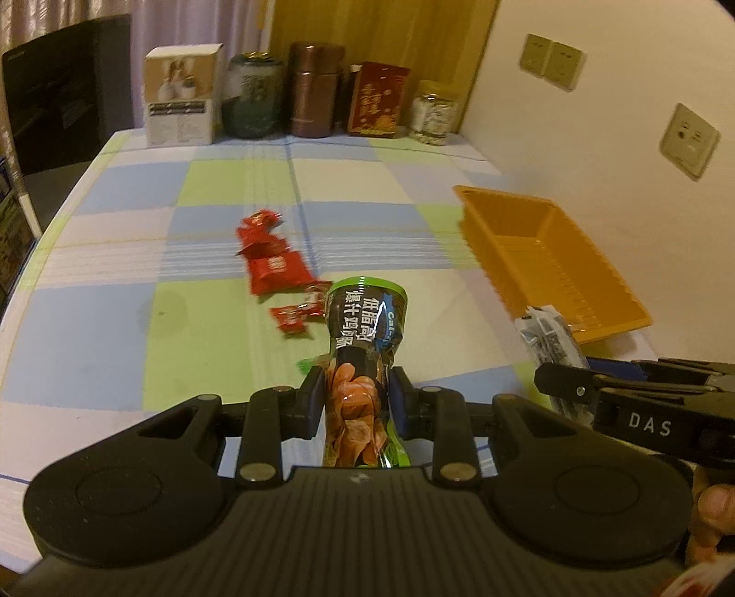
Depth reading at pixel (353, 583)? Tell me briefly.
3.5 centimetres, roughly.

Estimate the distance between the camera and pixel (417, 63). Tell me briefly.
66.4 centimetres from the camera.

How far away from the viewer does pixel (377, 475) sit? Tell me briefly.
Around 6.0 centimetres.

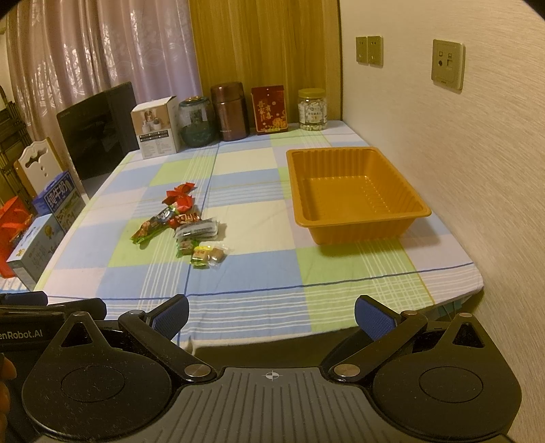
Depth reading at pixel (452, 298)? Tell me briefly.
29.4 centimetres, roughly.

Estimate the distance between the camera and pixel (215, 126). Tell me briefly.
81.3 centimetres from the camera.

How far away from the viewer does pixel (468, 246) sit? Tell me briefly.
Around 34.6 centimetres.

